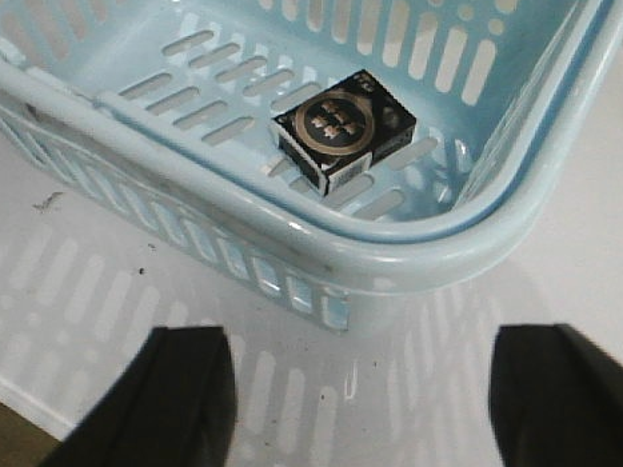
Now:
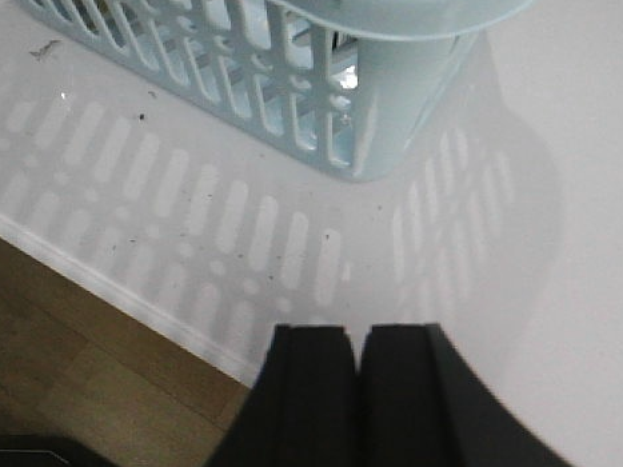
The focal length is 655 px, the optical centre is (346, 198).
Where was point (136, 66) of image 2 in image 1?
[137, 222]
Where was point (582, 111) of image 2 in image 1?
[572, 254]
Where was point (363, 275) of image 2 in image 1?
[359, 436]
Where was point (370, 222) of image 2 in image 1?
[366, 377]
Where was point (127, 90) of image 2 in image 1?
[128, 241]
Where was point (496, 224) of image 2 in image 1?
hidden
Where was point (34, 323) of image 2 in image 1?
hidden
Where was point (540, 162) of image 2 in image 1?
[533, 309]
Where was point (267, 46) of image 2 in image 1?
hidden
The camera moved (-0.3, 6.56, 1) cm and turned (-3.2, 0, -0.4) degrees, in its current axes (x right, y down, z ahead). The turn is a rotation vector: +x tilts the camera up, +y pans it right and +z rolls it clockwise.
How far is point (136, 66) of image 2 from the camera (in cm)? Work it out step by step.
Same point in image 1: (137, 222)
Lens distortion: small
Without the rotation = (137, 222) rotated by (3.2, 0, 0.4) degrees = (137, 184)
Disparity in y = 184 − 66 = 118 px
Pixels from centre = 184 − 198 = -14 px
Depth = (focal length × move down − pixels from centre × move ahead) ÷ disparity = (655 × 6.56 − (-14) × 1) ÷ 118 = (4296.8 − (-14)) ÷ 118 = 4310.8 ÷ 118 = 36.5 cm
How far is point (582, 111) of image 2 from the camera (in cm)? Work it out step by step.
Same point in image 1: (572, 254)
Lens distortion: small
Without the rotation = (572, 254) rotated by (3.2, 0, 0.4) degrees = (571, 219)
Disparity in y = 219 − 111 = 108 px
Pixels from centre = 219 − 198 = 21 px
Depth = (focal length × move down − pixels from centre × move ahead) ÷ disparity = (655 × 6.56 − 21 × 1) ÷ 108 = (4296.8 − 21) ÷ 108 = 4275.8 ÷ 108 = 39.6 cm
